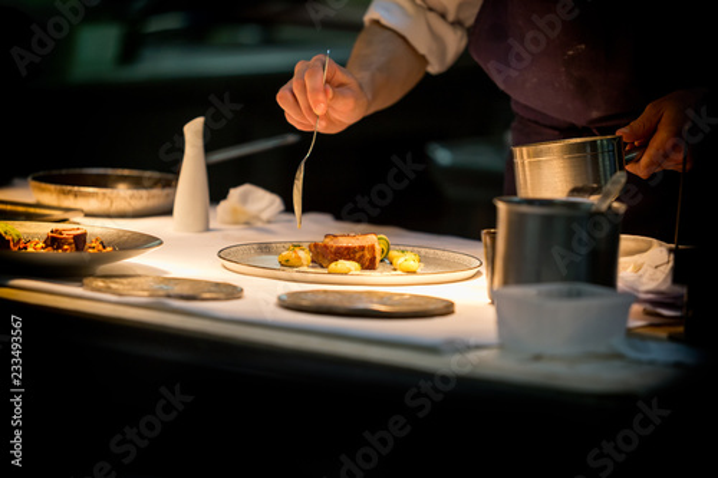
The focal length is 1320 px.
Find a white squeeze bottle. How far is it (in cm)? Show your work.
Pixel: (193, 183)
Edges: (190, 231), (196, 118)
Apparent size = √((196 − 190)² + (231 − 118)²) = 113 px
Real size ≈ 15.0 cm
Depth = focal length × real size / apparent size = 1320 × 15.0 / 113 = 175.2 cm
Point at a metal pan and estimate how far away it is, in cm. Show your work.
Pixel: (129, 183)
Edges: (38, 200), (296, 139)
Apparent size = √((296 − 38)² + (200 − 139)²) = 265 px
Real size ≈ 37.0 cm
Depth = focal length × real size / apparent size = 1320 × 37.0 / 265 = 184.3 cm
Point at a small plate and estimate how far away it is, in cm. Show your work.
Pixel: (366, 277)
Edges: (217, 254), (476, 272)
Apparent size = √((476 − 217)² + (272 − 254)²) = 260 px
Real size ≈ 29.0 cm
Depth = focal length × real size / apparent size = 1320 × 29.0 / 260 = 147.2 cm
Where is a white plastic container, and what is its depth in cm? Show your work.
Pixel: (560, 317)
Edges: (497, 317), (626, 317)
Apparent size = 626 − 497 = 129 px
Real size ≈ 11.2 cm
Depth = focal length × real size / apparent size = 1320 × 11.2 / 129 = 114.6 cm
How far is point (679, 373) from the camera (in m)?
1.137
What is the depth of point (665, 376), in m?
1.129
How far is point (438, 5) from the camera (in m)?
1.834
